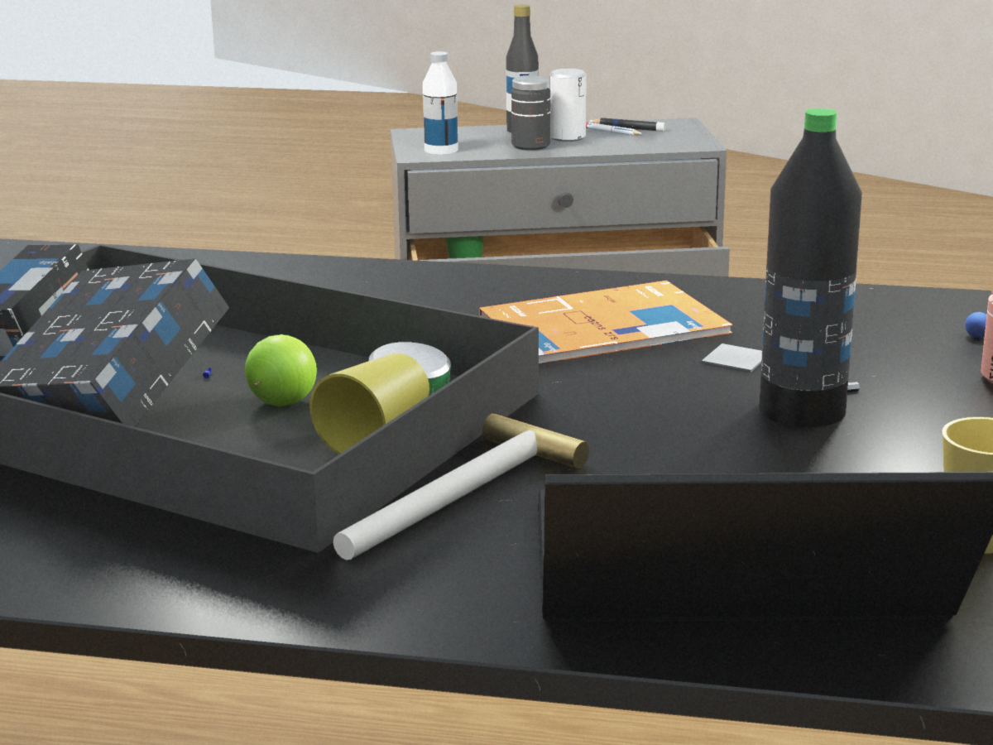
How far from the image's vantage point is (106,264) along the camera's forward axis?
2.027 meters

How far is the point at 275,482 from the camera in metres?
1.455

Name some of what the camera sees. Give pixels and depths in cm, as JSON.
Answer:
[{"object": "hammer", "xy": [463, 480], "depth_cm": 154.0}]

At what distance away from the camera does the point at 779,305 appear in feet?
5.442

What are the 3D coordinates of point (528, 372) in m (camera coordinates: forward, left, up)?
(1.748, -0.033, 0.000)

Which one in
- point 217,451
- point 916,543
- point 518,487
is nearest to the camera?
point 916,543

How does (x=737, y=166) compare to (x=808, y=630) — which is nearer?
(x=808, y=630)

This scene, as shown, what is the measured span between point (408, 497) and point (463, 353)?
33.7cm

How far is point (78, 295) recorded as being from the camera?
171.3 cm

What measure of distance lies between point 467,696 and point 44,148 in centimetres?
363.0

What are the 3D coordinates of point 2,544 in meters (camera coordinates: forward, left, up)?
(1.478, 0.434, -0.151)

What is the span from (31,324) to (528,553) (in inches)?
25.25

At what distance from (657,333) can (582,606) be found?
640 millimetres

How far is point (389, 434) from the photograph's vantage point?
152.5 cm

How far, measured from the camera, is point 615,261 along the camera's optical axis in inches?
115.31

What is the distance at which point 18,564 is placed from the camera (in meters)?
1.443

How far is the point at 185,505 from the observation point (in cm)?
152.0

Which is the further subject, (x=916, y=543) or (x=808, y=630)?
(x=808, y=630)
